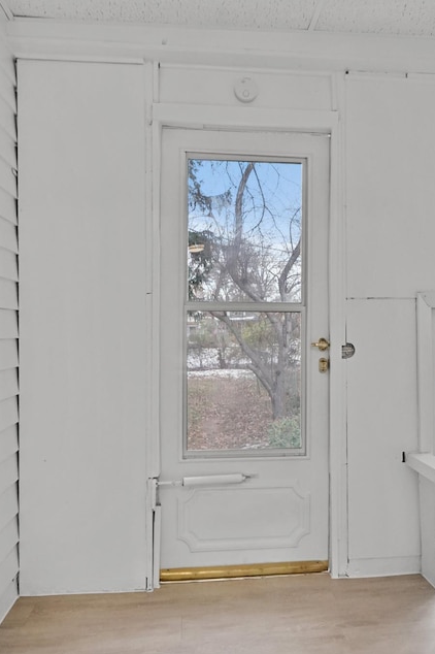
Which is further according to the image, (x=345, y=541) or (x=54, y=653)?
(x=345, y=541)

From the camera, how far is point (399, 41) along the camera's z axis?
8.21ft

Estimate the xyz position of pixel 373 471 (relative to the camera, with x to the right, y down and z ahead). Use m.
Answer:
(0.69, 0.64, 2.54)

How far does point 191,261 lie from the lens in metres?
2.59

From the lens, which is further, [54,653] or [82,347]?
[82,347]

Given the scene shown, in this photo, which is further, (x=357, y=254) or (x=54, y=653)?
(x=357, y=254)

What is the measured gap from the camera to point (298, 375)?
8.58 ft

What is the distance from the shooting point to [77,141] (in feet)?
8.15

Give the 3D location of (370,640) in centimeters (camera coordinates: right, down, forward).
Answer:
(54, 110, 202)

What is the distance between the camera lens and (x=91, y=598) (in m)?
2.40

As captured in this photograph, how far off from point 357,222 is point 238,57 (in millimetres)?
863

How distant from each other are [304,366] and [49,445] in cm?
114

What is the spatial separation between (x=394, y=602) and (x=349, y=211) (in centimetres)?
163

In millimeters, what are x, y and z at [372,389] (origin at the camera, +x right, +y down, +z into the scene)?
(690, 277, 2555)

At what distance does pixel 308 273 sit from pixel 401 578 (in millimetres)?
1394

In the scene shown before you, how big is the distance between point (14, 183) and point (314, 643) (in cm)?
211

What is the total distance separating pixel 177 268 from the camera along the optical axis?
8.46 ft

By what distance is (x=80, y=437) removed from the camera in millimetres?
2475

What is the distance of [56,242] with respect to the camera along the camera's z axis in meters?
2.48

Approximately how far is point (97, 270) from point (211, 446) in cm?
90

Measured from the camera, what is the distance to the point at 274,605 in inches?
90.4
